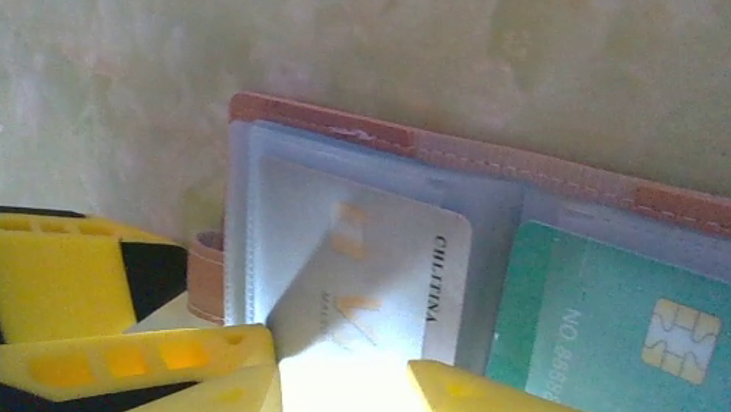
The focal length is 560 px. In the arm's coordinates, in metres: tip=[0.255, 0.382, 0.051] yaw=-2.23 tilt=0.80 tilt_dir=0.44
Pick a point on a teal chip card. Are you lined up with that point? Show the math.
Teal chip card: at (632, 356)
Spot straight below the gripper: (421, 345)
Error right in the picture ≈ 0.037 m
Error up in the picture ≈ 0.006 m
Picture right, in the arm's axes = (cos(yaw), sin(yaw)) = (cos(-2.23), sin(-2.23)) = (-0.612, -0.790)
Picture up, in the arm's axes = (-sin(yaw), cos(yaw)) = (0.790, -0.612)
Move = error right * picture right + error up * picture up = 0.037 * (-0.612, -0.790) + 0.006 * (0.790, -0.612) = (-0.018, -0.033) m
Goal = tip + move = (0.255, 0.382) + (-0.018, -0.033) = (0.237, 0.349) m
Length of the move = sqrt((-0.018)^2 + (-0.033)^2) = 0.038 m
Lined up (within 0.02 m)? 0.038 >= 0.02, so no
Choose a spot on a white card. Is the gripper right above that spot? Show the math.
White card: at (373, 255)
Spot straight below the gripper: (421, 345)
Error right in the picture ≈ -0.010 m
Error up in the picture ≈ 0.016 m
Picture right, in the arm's axes = (cos(yaw), sin(yaw)) = (cos(-2.23), sin(-2.23)) = (-0.612, -0.790)
Picture up, in the arm's axes = (-sin(yaw), cos(yaw)) = (0.790, -0.612)
Move = error right * picture right + error up * picture up = -0.010 * (-0.612, -0.790) + 0.016 * (0.790, -0.612) = (0.019, -0.002) m
Goal = tip + move = (0.255, 0.382) + (0.019, -0.002) = (0.274, 0.380) m
Length of the move = sqrt(0.019^2 + (-0.002)^2) = 0.019 m
Lined up (within 0.02 m)? 0.019 < 0.02, so yes
